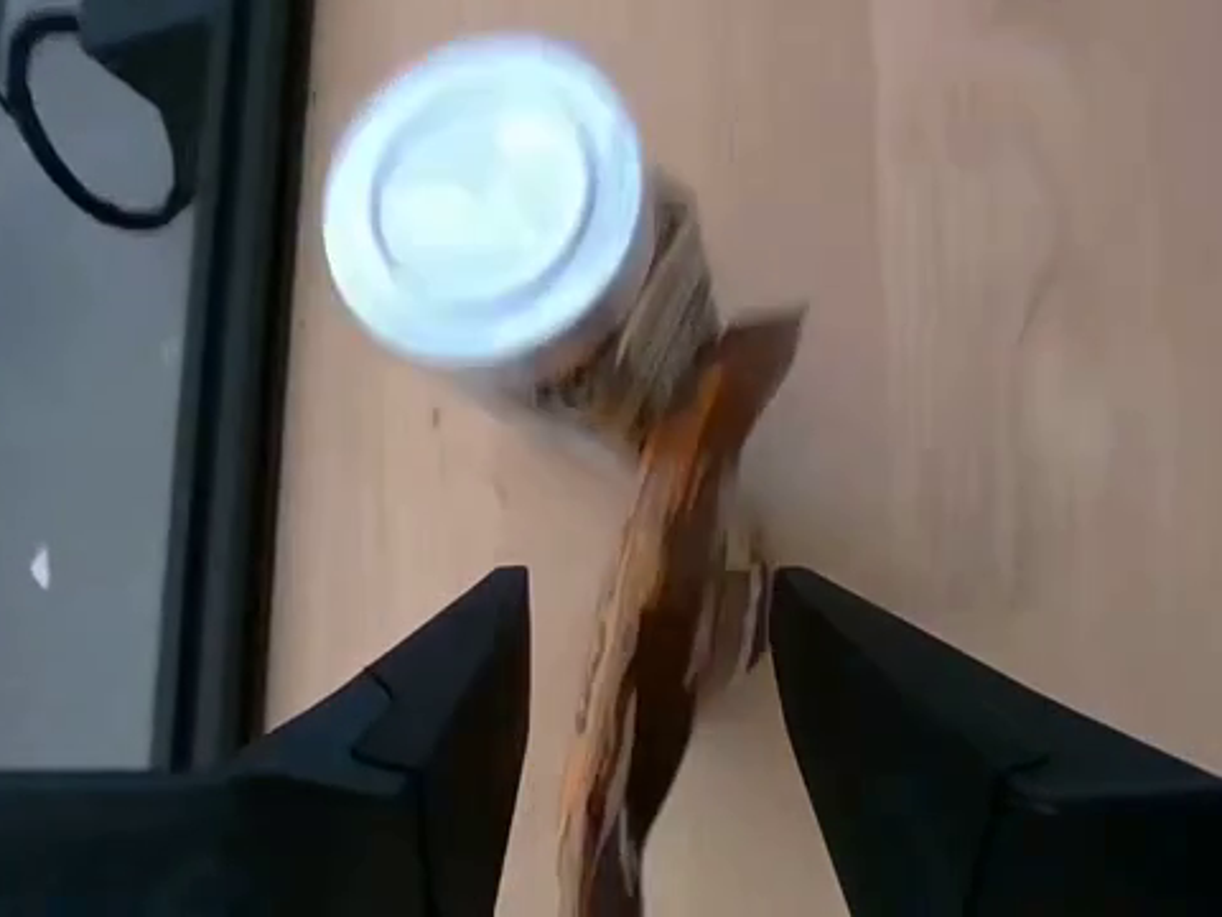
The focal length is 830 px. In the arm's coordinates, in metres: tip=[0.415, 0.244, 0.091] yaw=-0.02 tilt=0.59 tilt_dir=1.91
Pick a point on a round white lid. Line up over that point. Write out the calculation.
Round white lid: at (482, 215)
Where the gripper would land: (716, 621)
Gap right in the image ≈ -0.018 m
Gap up in the image ≈ 0.049 m
Image right, in the arm's axes = (cos(yaw), sin(yaw)) = (cos(-0.02), sin(-0.02)) = (1.000, -0.020)
Image up, in the arm's axes = (-sin(yaw), cos(yaw)) = (0.020, 1.000)
Move = gap right × image right + gap up × image up = -0.018 × (1.000, -0.020) + 0.049 × (0.020, 1.000) = (-0.017, 0.049) m
New position = tip + move = (0.415, 0.244) + (-0.017, 0.049) = (0.398, 0.293) m
Length of the move = √((-0.017)² + 0.049²) = 0.052 m
Already lined up (within 0.02 m)? 0.052 ≥ 0.02, so no
